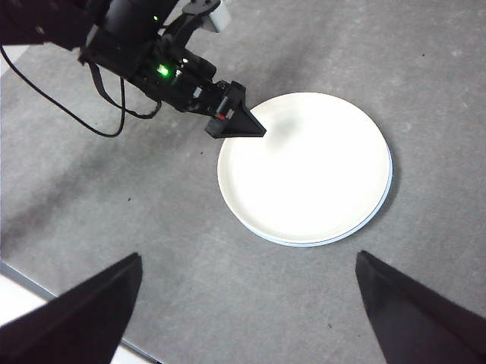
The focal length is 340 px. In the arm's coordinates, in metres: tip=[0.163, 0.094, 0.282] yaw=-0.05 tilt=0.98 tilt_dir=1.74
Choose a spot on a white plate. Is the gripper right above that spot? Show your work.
White plate: at (304, 167)
Going straight down, the gripper lands at: (330, 352)
Offset right in the picture ≈ -0.004 m
Offset up in the picture ≈ 0.208 m
Picture right, in the arm's axes = (cos(yaw), sin(yaw)) = (cos(-0.05), sin(-0.05)) = (0.999, -0.050)
Picture up, in the arm's axes = (-sin(yaw), cos(yaw)) = (0.050, 0.999)
Move = offset right × picture right + offset up × picture up = -0.004 × (0.999, -0.050) + 0.208 × (0.050, 0.999) = (0.006, 0.208) m
New position = tip + move = (0.163, 0.094) + (0.006, 0.208) = (0.169, 0.302) m
Length of the move = √(0.006² + 0.208²) = 0.208 m
Lined up (within 0.02 m)? 0.208 ≥ 0.02, so no
